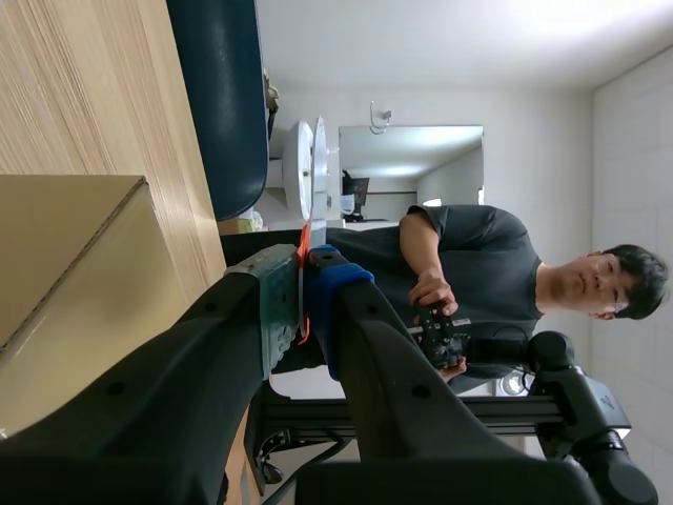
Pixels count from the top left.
Along the camera's viewing axis, pixel 472,228 is 114 cm out.
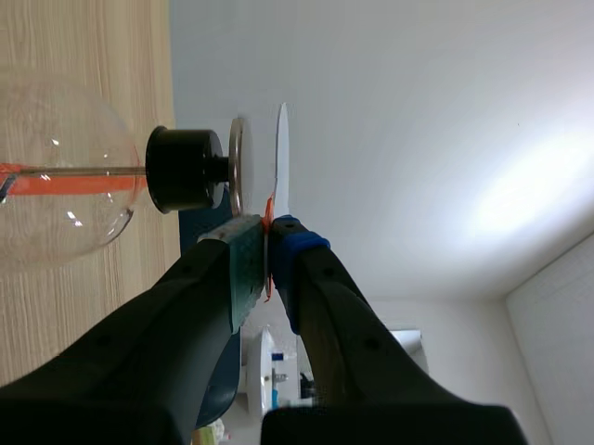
Along the camera's viewing axis, pixel 458,343 is 259 cm out.
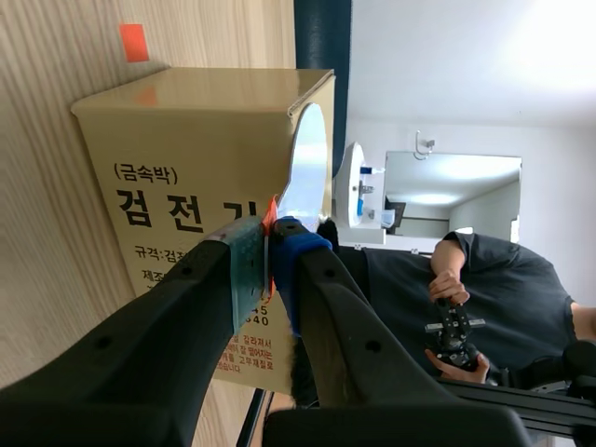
Along the camera's viewing axis, pixel 262,78 is 19 cm out.
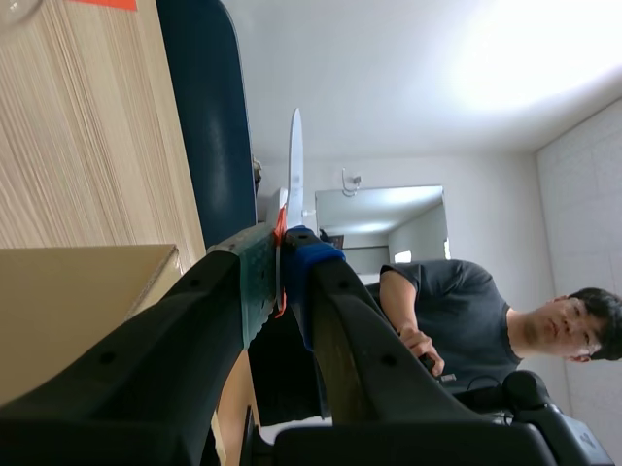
Along the camera's viewing axis, pixel 98,372 is 6 cm out.
